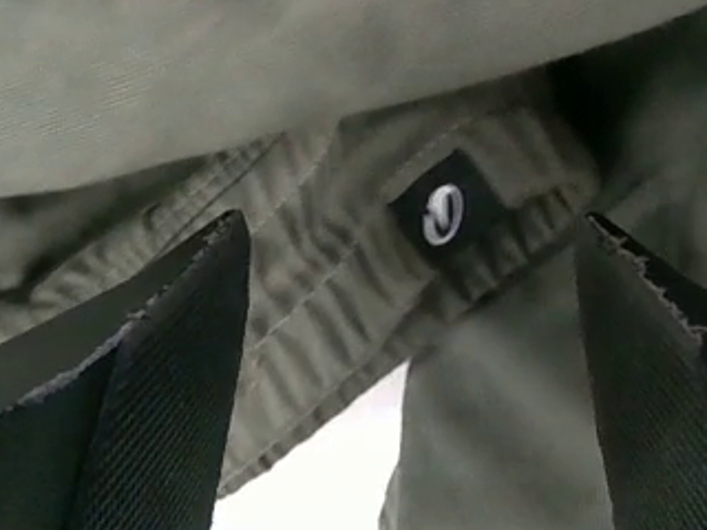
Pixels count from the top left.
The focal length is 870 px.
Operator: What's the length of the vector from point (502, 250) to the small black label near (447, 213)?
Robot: ~1.7 cm.
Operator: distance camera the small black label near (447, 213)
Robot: ~15.1 cm.
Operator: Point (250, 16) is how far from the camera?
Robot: ~13.2 cm.
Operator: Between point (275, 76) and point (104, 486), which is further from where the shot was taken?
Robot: Point (275, 76).
